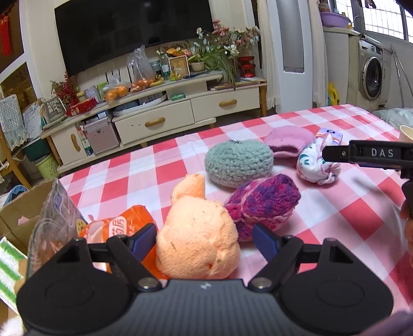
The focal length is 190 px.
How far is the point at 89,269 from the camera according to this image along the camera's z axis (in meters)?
0.060

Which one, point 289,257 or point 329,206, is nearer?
point 289,257

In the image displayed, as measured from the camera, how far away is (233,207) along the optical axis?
172 millimetres

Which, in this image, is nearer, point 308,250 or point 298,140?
point 308,250

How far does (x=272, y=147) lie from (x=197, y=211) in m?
0.200

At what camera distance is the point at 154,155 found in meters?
0.378

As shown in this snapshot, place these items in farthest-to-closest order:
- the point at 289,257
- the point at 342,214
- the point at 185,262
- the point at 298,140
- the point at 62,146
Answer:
the point at 62,146 → the point at 298,140 → the point at 342,214 → the point at 185,262 → the point at 289,257

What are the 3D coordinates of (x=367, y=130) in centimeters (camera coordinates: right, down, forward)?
(41.6, -13.4, 35.4)

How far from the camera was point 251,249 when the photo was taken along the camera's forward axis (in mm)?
191

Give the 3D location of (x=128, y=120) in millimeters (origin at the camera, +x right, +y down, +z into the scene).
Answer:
(-502, -397, 1138)

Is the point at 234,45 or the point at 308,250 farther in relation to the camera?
the point at 234,45

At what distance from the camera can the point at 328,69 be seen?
1335 mm

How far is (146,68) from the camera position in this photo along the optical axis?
107.0 cm

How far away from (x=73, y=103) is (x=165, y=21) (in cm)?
88.9

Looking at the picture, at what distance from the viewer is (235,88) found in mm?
1231

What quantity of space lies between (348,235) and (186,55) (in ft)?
4.782

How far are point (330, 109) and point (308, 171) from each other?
387mm

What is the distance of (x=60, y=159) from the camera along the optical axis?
1144 millimetres

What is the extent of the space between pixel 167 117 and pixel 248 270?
3.926 feet

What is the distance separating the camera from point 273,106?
1.340 m

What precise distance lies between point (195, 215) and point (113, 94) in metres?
1.197

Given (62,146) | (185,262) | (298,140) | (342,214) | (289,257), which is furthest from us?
(62,146)

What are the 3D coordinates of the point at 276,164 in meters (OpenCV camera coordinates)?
(0.112, -0.029, 0.297)
